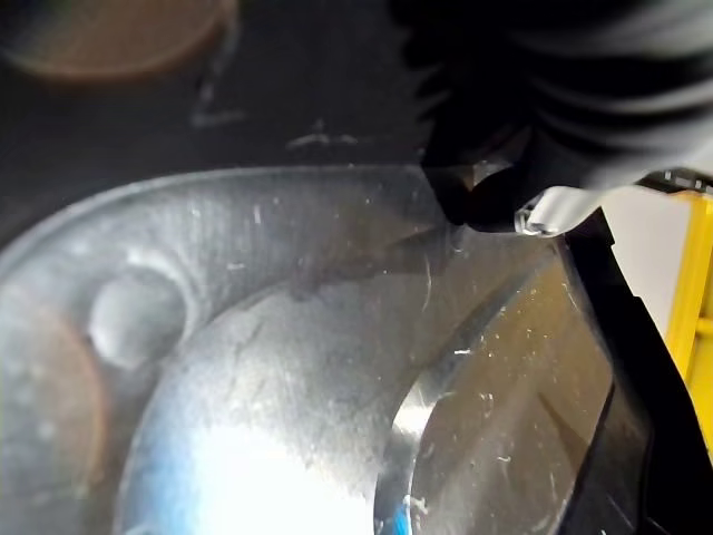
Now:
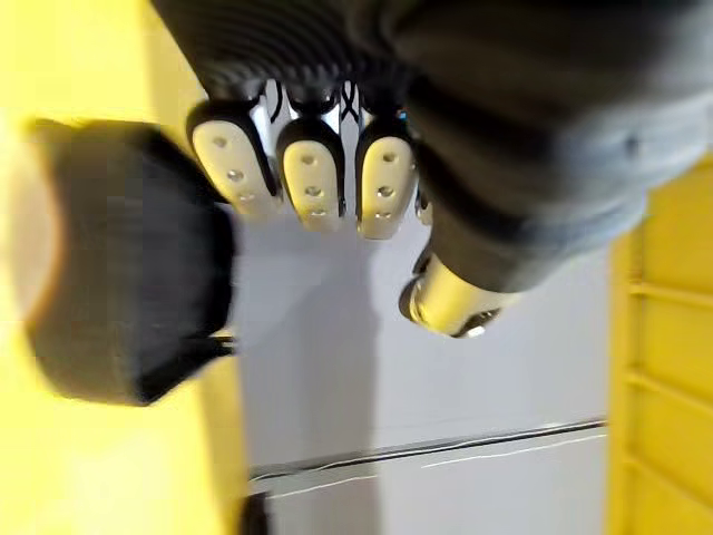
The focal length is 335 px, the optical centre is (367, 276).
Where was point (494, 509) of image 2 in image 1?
out of view
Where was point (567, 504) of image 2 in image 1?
out of view
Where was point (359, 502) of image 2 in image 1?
out of view
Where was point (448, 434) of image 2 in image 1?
out of view
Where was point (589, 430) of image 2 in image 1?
out of view
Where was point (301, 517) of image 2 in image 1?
out of view
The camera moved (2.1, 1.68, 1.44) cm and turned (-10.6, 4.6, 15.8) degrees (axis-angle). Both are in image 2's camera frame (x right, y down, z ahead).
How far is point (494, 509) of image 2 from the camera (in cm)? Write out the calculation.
In image 1: out of view, so can't triangulate
Estimated depth ≈ 96.9 cm
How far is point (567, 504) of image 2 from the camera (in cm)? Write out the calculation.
In image 1: out of view, so can't triangulate
Estimated depth ≈ 105.0 cm
